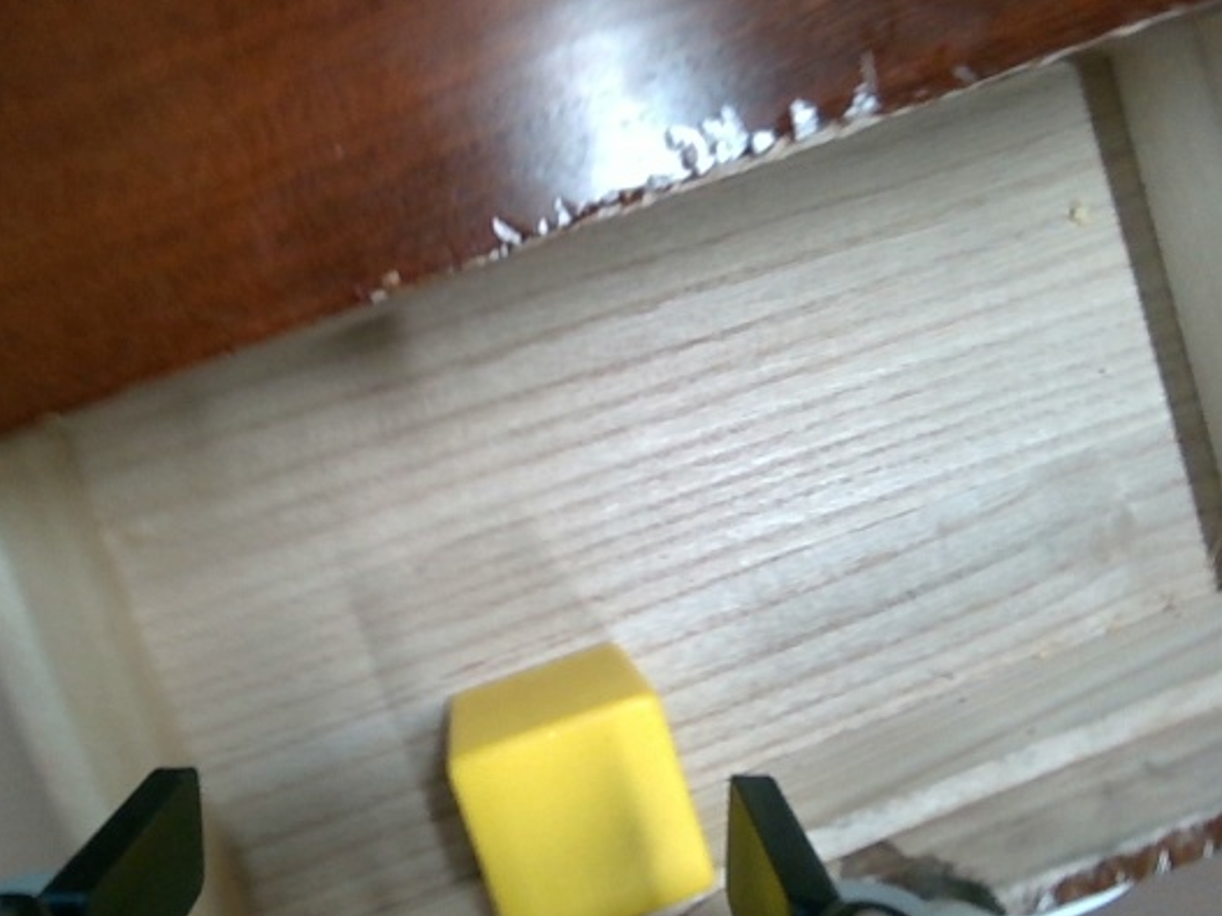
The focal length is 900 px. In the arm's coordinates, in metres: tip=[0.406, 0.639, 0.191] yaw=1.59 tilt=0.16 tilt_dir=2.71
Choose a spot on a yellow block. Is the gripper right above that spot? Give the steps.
Yellow block: at (564, 768)
Where the gripper would land: (470, 727)
Gap right in the picture ≈ 0.021 m
Gap up in the picture ≈ -0.006 m
Picture right, in the arm's axes = (cos(yaw), sin(yaw)) = (cos(1.59), sin(1.59)) = (-0.019, 1.000)
Picture up, in the arm's axes = (-sin(yaw), cos(yaw)) = (-1.000, -0.019)
Move = gap right × picture right + gap up × picture up = 0.021 × (-0.019, 1.000) + (-0.006) × (-1.000, -0.019) = (0.006, 0.021) m
Goal = tip + move = (0.406, 0.639) + (0.006, 0.021) = (0.412, 0.660) m
Distance to move = √(0.006² + 0.021²) = 0.022 m
Lined up (within 0.02 m)? 0.022 ≥ 0.02, so no
